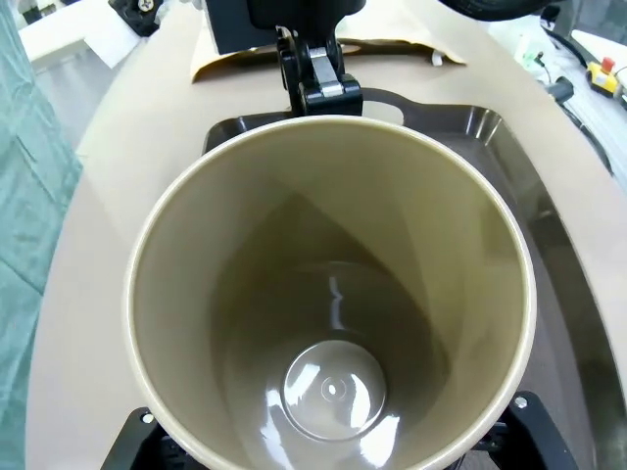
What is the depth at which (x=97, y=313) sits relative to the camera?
9.28 inches

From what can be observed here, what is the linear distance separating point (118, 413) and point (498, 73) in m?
0.56

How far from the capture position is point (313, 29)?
15.8cm

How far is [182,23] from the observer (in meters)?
0.54

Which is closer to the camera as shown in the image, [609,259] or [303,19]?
[303,19]

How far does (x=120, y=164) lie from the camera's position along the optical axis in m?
0.33

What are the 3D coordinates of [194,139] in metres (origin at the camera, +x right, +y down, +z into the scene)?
(-0.122, -0.104, 0.340)

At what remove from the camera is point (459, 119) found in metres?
0.32

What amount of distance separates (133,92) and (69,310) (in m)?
0.31

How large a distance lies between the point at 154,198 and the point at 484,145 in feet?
1.05

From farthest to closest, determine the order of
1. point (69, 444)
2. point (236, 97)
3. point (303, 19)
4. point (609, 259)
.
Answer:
point (236, 97)
point (609, 259)
point (69, 444)
point (303, 19)

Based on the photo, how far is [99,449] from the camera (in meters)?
0.18

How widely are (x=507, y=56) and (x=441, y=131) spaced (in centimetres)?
27.9

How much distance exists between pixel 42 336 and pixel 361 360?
0.25 m

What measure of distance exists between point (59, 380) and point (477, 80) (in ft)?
1.79

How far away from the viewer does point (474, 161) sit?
1.002ft

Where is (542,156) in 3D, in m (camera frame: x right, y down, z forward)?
(0.243, -0.090, 0.317)

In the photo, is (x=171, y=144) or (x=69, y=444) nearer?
(x=69, y=444)

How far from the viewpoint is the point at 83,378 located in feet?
0.68

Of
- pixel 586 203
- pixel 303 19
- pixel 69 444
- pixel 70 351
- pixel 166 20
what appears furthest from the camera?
pixel 166 20

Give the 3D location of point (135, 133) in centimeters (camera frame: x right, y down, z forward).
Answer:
(-20.1, -12.1, 35.5)

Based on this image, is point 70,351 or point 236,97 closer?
point 70,351

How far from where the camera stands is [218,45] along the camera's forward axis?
0.527 ft
